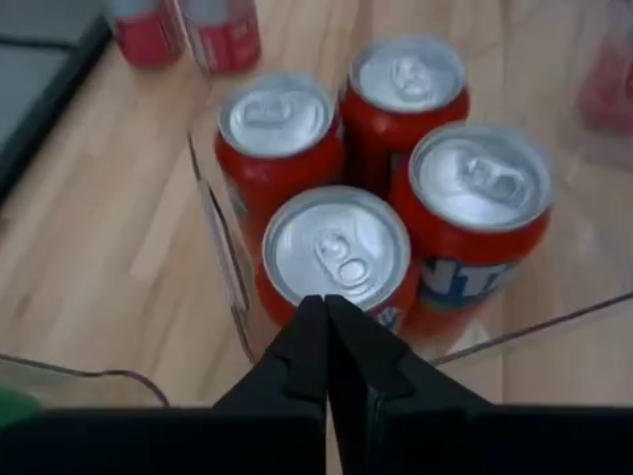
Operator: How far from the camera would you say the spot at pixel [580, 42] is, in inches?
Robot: 15.8 in
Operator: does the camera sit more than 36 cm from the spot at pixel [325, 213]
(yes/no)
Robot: no
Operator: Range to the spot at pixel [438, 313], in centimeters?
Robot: 20.4 cm
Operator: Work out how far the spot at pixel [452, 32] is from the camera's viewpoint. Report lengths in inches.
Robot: 16.5 in
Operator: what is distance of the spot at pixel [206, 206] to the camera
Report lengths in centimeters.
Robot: 32.6 cm
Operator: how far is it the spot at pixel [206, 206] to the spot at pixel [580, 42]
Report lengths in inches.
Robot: 14.3 in
